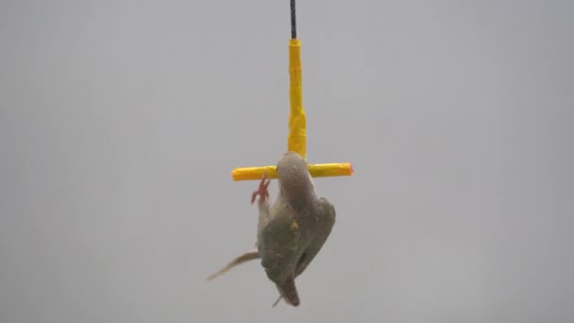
Measure the width of the green conure from the image. Use a full sentence.
Answer:
Measured across, the green conure comes to 6.2 centimetres.
What length does the yellow horizontal bar have? Use a full sentence.
Answer:
The longest side of the yellow horizontal bar is approximately 11.1 centimetres.
If you stretched a string from the green conure located at [288, 227] straight to the yellow horizontal bar located at [312, 170], how long would it be? Use a full sentence.
Answer:
Going straight from the green conure located at [288, 227] to the yellow horizontal bar located at [312, 170] covers 6.5 centimetres.
Tell me how far into the scene the yellow horizontal bar sits, measured from the camera. Use a full sentence.
Answer:
The scene depth at the yellow horizontal bar is 88.7 centimetres.
What's the range from the camera to the green conure? Use a full sentence.
Answer:
The green conure appears at a camera distance of 85.2 centimetres.
